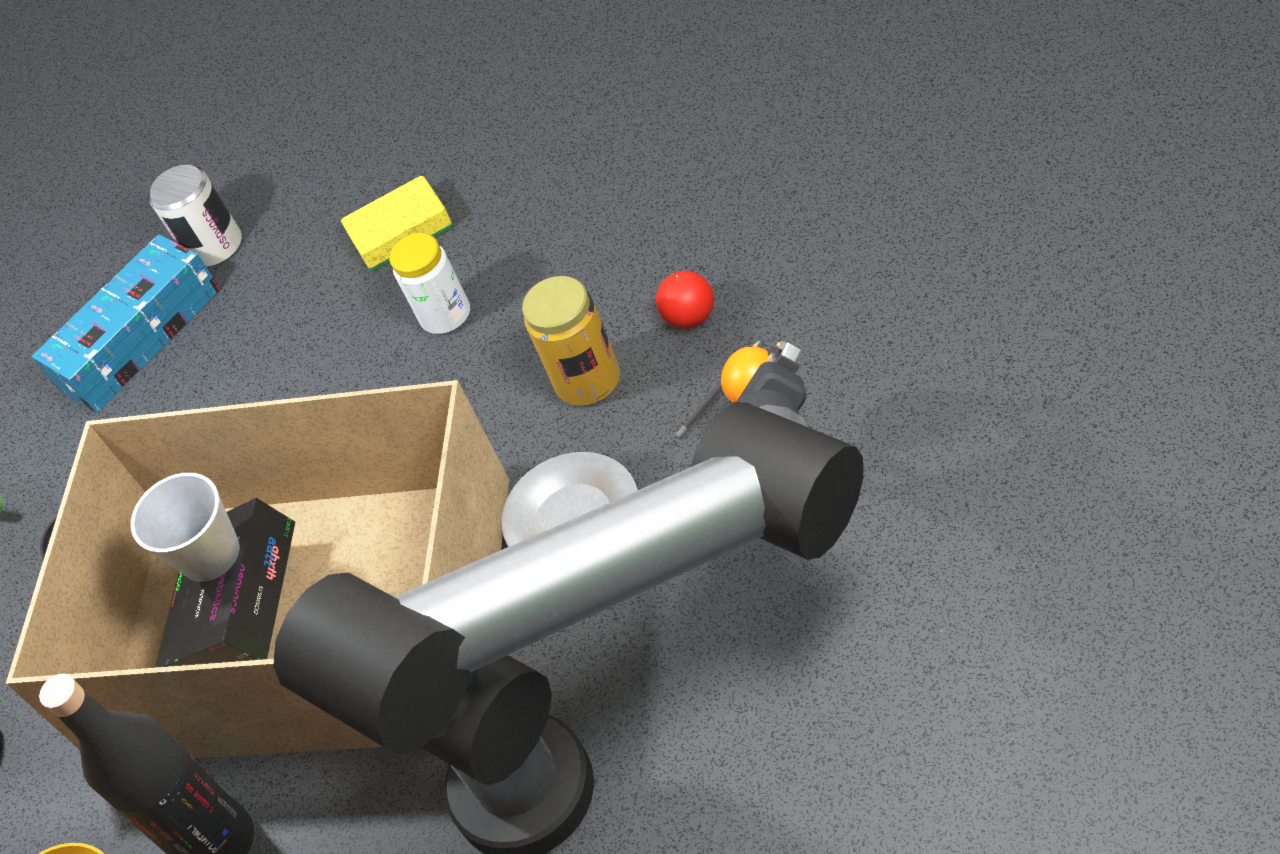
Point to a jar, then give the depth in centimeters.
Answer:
(429, 283), 186.4 centimeters

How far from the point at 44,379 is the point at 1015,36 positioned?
1.222 metres

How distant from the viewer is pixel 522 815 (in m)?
1.511

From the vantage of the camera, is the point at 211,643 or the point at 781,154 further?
the point at 781,154

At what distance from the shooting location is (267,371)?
196.6 centimetres

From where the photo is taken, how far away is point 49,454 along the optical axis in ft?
6.462

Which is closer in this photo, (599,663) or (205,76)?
(599,663)

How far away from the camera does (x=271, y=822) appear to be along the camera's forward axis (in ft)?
5.277

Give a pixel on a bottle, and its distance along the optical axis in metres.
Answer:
[149, 776], 1.447 metres

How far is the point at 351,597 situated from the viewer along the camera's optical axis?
1.289 m

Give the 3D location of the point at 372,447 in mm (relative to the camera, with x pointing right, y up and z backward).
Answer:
(-273, -21, -1745)

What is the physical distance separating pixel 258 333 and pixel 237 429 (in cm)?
29.9

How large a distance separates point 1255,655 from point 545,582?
62.8 centimetres

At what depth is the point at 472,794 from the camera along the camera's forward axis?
4.976 feet

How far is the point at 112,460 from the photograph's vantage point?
1.776 meters

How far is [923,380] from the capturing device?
1735 mm

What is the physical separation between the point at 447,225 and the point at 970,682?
863 millimetres

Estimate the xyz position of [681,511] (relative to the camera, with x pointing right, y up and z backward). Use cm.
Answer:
(3.3, -6.8, -137.1)

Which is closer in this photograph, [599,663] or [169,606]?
[599,663]
